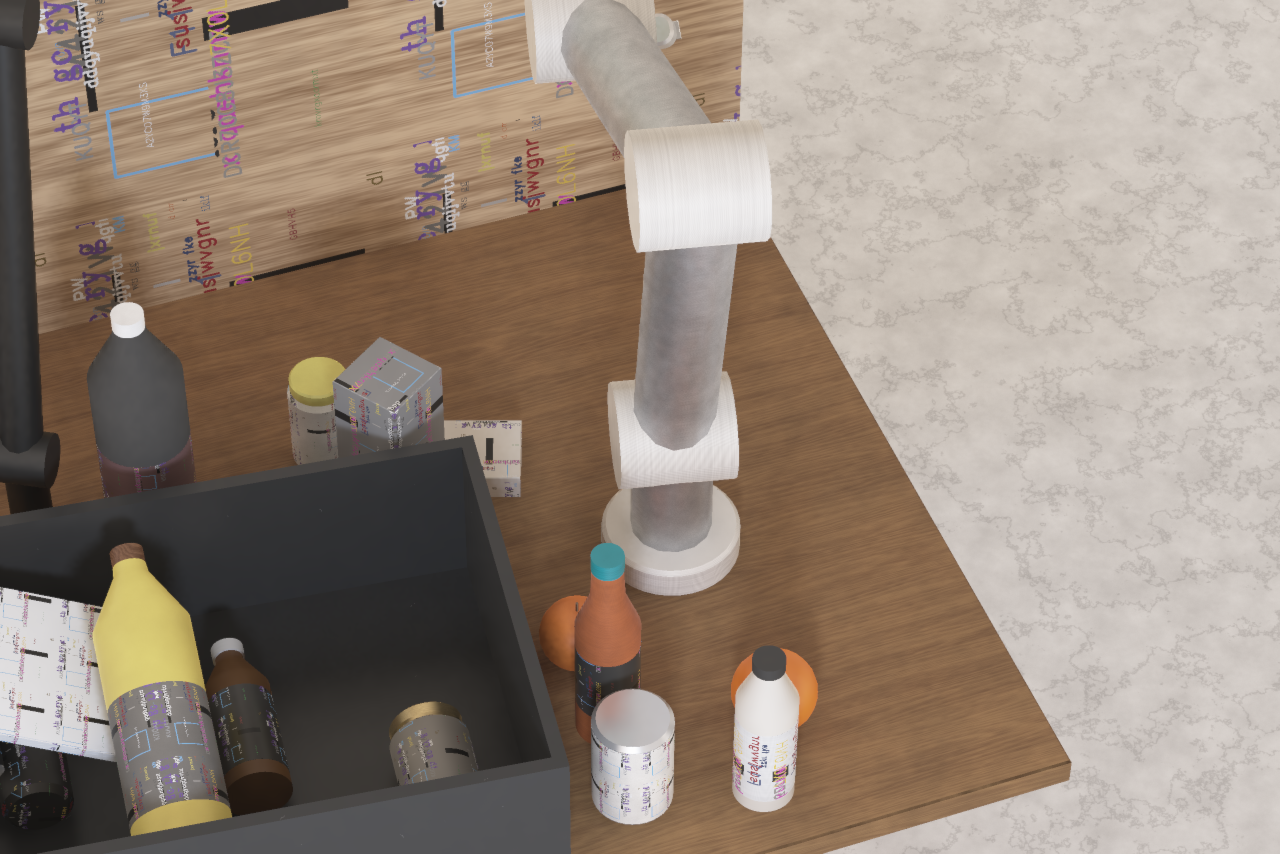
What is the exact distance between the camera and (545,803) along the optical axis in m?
3.185

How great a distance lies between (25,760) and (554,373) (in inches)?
28.35

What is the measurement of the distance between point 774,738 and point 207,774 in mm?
497

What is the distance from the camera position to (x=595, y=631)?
328.1 centimetres

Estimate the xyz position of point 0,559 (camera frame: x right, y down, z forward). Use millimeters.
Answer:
(-583, 121, 3372)

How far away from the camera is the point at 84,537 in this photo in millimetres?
3378

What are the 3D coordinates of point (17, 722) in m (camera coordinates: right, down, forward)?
(-0.546, 0.259, 3.244)

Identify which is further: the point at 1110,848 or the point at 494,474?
the point at 1110,848

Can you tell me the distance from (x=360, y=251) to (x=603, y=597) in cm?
71.1

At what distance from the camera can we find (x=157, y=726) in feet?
10.490

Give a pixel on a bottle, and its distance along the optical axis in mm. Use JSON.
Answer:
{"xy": [246, 732], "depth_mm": 3313}

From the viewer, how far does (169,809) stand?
3.160 metres

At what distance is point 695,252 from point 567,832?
529mm

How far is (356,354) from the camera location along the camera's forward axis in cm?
373.4

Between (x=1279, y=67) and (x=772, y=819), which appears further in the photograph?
(x=1279, y=67)

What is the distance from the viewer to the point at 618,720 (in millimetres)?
3268

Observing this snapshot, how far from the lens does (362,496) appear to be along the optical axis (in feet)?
11.247

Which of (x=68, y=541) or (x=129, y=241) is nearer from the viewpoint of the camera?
(x=68, y=541)
